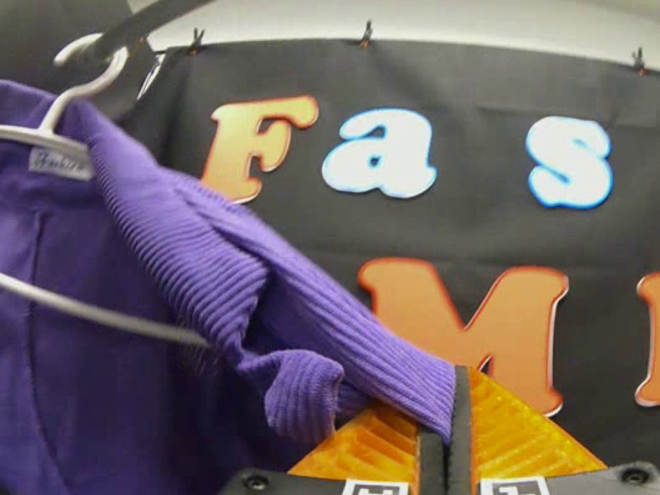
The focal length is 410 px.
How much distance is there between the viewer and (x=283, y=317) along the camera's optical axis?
0.126m

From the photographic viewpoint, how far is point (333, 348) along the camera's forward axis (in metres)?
0.117

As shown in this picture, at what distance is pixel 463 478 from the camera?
0.240 ft

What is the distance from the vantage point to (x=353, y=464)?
0.086 m

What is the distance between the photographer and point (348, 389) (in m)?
0.116

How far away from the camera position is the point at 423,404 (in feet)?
0.347

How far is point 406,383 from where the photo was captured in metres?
0.111

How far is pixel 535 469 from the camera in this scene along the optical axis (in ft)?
0.232

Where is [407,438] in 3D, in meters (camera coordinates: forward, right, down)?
(0.097, 0.017, 0.060)

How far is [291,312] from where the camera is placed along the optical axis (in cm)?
12.5
